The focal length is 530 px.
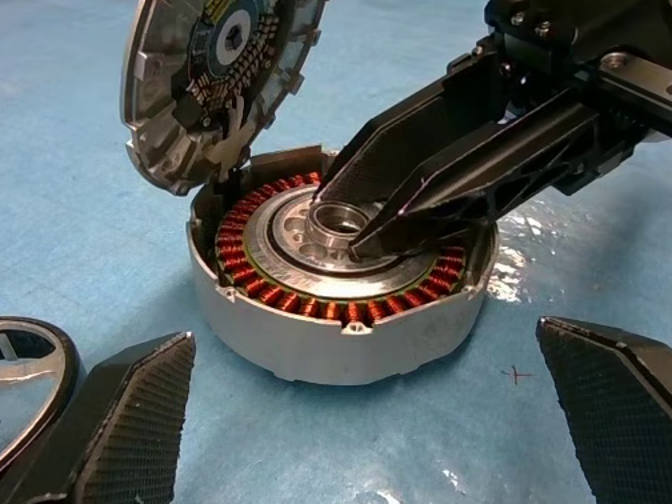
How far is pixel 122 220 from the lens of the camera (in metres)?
0.199

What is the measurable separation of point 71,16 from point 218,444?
1.197 ft

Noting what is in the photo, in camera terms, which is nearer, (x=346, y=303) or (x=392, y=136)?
(x=346, y=303)

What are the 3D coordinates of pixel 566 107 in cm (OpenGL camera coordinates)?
(6.4, 4.0, -14.9)

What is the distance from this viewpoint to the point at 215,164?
0.160m

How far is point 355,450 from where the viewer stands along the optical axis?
13.6cm

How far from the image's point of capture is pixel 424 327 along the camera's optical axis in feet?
0.454

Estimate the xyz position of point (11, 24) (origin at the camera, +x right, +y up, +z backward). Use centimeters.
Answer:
(-22.4, 15.7, -35.4)

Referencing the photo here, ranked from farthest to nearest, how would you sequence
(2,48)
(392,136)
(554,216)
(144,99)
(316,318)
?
(2,48) → (554,216) → (392,136) → (316,318) → (144,99)

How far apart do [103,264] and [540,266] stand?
0.520ft

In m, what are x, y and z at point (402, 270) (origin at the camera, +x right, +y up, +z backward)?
(0.019, -0.005, -0.152)

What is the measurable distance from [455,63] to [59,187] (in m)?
0.161

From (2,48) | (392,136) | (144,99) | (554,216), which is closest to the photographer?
(144,99)

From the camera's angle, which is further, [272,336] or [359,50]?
[359,50]

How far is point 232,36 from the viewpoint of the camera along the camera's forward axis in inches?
5.46

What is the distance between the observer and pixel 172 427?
3.56 inches

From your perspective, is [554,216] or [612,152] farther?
[554,216]

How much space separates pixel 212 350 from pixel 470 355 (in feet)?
0.258

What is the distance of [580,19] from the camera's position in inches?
5.78

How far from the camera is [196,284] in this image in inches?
5.97

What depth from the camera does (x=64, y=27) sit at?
357mm
